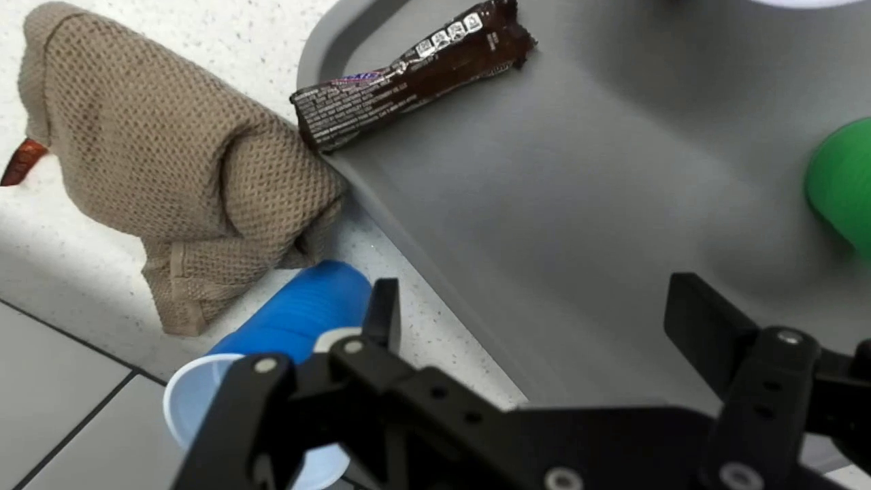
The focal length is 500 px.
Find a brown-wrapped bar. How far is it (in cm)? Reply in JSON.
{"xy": [408, 71], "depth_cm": 23.7}
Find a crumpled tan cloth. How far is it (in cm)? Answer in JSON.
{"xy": [156, 137], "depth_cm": 25.1}
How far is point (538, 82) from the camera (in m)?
0.263
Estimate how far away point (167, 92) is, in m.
0.249
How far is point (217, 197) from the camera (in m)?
0.256
